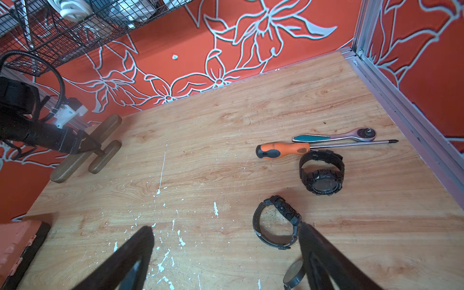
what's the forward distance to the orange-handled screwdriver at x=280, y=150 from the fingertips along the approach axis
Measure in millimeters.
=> Approx. 239 mm.
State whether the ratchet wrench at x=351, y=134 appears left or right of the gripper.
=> Right, judging by the image.
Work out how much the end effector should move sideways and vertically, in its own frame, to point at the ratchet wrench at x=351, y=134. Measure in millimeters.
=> The alignment correction needed for the ratchet wrench at x=351, y=134 in the end effector's frame is 254 mm to the right and 49 mm down.
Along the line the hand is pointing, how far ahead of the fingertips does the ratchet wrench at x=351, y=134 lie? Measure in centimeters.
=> Estimated 24.4 cm.
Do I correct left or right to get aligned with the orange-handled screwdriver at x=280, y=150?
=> Right, judging by the image.
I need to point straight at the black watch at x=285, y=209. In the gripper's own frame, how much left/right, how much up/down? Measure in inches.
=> To line the gripper up with the black watch at x=285, y=209 in its own frame, it should move 3.6 in to the right and 4.6 in down.
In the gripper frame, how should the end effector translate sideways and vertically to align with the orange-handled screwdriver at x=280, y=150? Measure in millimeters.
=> It's 112 mm to the right and 82 mm down in the gripper's frame.
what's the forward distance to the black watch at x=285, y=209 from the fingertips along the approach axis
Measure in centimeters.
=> Close to 12.2 cm.
